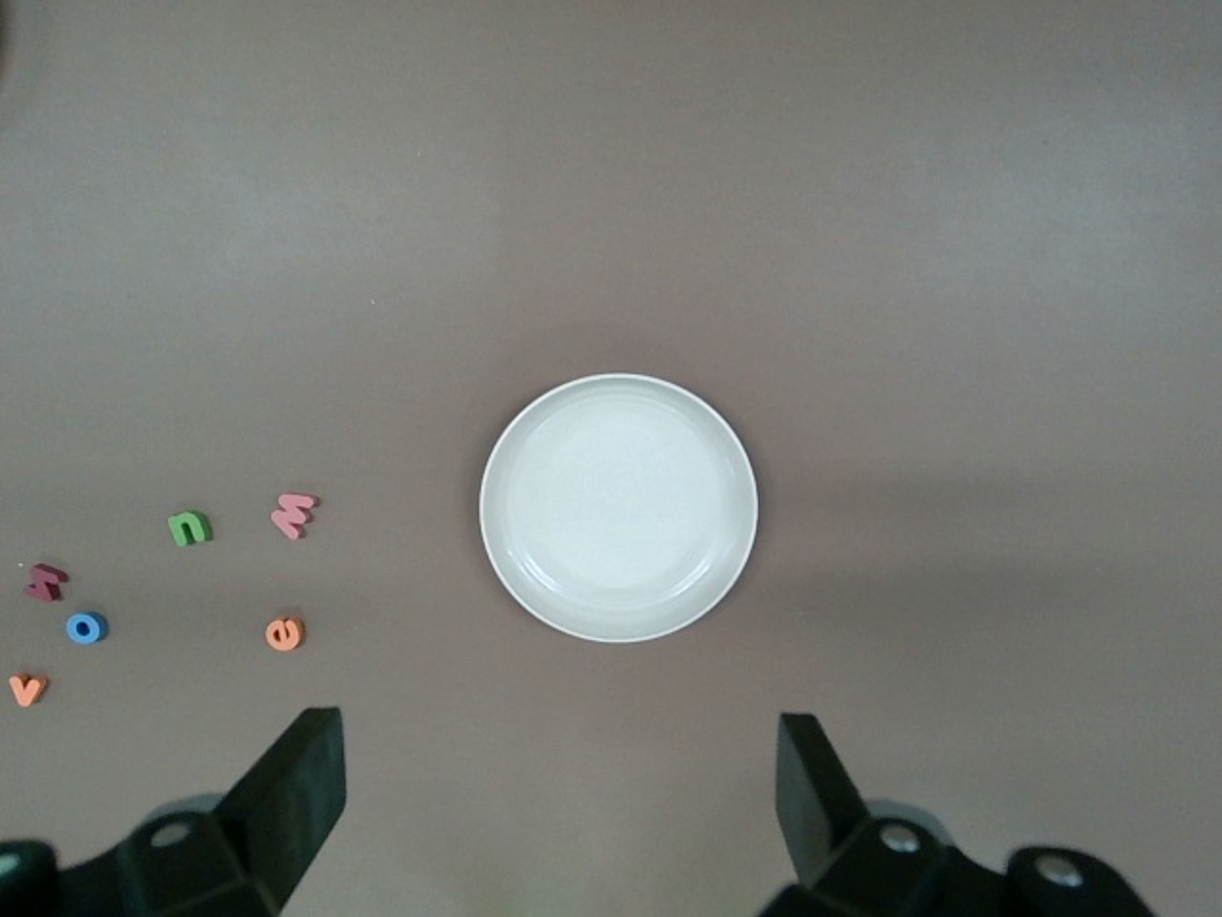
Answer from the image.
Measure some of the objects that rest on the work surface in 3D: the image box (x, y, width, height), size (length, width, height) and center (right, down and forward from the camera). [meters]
1. white plate: [479, 374, 279, 268]; [0.194, 0.192, 0.017]; [0.005, 0.038, 0.545] m

